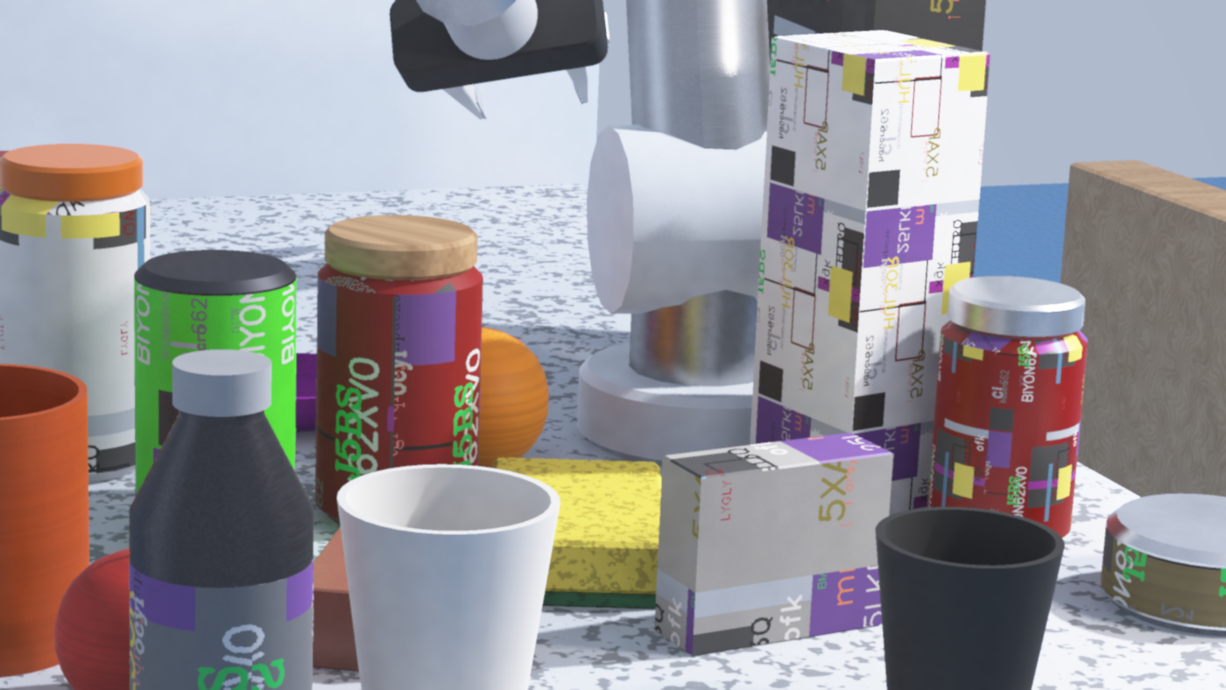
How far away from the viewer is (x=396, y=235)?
1.11 metres

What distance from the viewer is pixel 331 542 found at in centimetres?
101.8

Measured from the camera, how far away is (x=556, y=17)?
1489mm

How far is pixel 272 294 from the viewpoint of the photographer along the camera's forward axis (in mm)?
1054

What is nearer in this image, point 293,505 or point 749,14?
point 293,505

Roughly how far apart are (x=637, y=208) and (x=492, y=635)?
0.36 m

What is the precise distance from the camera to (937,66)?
3.691 feet

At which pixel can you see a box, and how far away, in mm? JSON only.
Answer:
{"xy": [864, 238], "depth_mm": 1125}

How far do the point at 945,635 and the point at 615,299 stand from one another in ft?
1.25

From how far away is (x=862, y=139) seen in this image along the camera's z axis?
3.668 ft

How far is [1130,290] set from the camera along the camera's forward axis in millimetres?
3066

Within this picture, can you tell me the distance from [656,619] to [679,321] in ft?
0.81

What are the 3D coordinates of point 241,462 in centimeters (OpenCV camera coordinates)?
(-11.3, 3.6, 79.1)

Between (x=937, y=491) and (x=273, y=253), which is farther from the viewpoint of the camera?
(x=273, y=253)

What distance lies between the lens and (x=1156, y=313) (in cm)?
301.8

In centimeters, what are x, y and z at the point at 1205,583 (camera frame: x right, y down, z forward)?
(23.5, 9.5, 103.7)

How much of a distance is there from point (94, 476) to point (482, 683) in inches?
13.76

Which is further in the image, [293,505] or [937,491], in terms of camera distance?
[937,491]
